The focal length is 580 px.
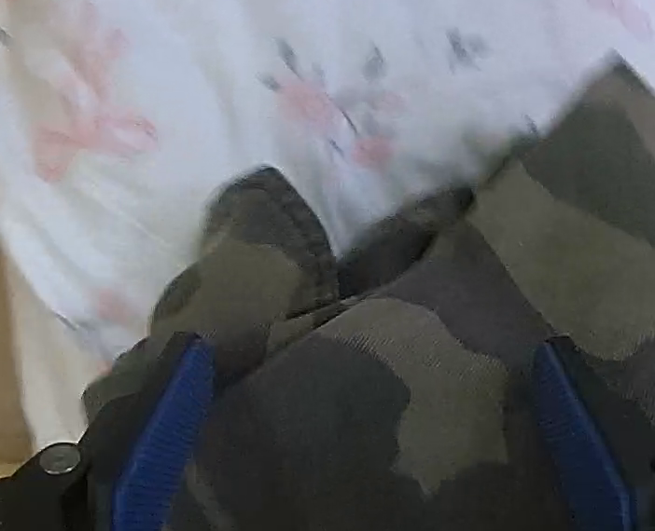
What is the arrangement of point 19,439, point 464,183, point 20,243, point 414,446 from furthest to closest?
point 19,439 > point 464,183 > point 20,243 > point 414,446

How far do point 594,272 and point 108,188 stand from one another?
0.469ft

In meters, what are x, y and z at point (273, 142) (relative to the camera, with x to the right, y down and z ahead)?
(-0.018, -0.040, 0.184)

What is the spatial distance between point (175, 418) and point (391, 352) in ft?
0.173

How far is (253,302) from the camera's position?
0.463ft

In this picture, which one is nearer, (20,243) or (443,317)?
(443,317)

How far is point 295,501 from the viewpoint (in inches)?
4.73

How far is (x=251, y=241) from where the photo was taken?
0.499ft

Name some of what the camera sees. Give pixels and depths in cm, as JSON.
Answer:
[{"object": "camouflage-pattern cotton pants", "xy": [460, 440], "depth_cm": 11.7}]

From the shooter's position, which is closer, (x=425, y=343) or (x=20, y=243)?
(x=425, y=343)

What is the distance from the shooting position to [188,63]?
0.589ft

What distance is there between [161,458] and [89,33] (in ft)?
0.490

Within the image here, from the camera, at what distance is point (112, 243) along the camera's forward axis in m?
0.168

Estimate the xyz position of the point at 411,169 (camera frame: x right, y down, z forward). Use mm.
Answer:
(29, -34, 196)

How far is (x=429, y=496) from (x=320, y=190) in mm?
107

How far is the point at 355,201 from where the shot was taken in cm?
19.0

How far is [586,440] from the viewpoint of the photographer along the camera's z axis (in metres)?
0.082

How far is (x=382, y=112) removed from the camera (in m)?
0.196
